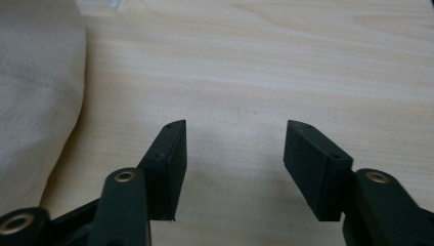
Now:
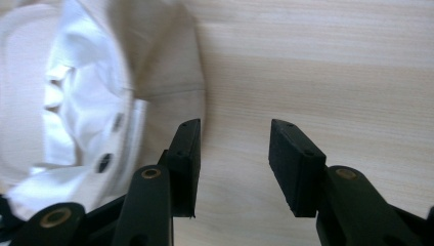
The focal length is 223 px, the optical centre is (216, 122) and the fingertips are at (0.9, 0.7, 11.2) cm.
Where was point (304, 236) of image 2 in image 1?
out of view
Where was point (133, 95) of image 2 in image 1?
out of view
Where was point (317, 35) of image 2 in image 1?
[242, 58]
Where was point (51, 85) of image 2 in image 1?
out of view
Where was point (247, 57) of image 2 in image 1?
[154, 78]
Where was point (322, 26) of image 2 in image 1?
[247, 50]
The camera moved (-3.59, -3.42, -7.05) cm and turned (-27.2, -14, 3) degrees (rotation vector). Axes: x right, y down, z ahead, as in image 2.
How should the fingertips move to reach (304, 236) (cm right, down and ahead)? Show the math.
In image 1: out of view, so can't triangulate
Depth by eye ≈ 18.4 cm
Right of the camera = (x - centre x) * depth / focal length = (304 - 216) * 18.4 / 223 = 7.3 cm
Down from the camera = (y - centre y) * depth / focal length = (236 - 122) * 18.4 / 223 = 9.4 cm
From the fingertips = (right, down, depth) - fingertips = (7.3, 9.4, 18.4) - (0.9, 0.7, 11.2) = (6.4, 8.7, 7.2) cm
Between the fingers? no
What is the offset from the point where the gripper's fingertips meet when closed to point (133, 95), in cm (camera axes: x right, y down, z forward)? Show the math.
In image 1: out of view, so can't triangulate
Depth by eye ≈ 12.9 cm
Right of the camera = (x - centre x) * depth / focal length = (133 - 216) * 12.9 / 223 = -4.8 cm
Down from the camera = (y - centre y) * depth / focal length = (95 - 122) * 12.9 / 223 = -1.6 cm
From the fingertips = (right, down, depth) - fingertips = (-4.8, -1.6, 12.9) - (0.9, 0.7, 11.2) = (-5.7, -2.3, 1.7) cm
Between the fingers? no
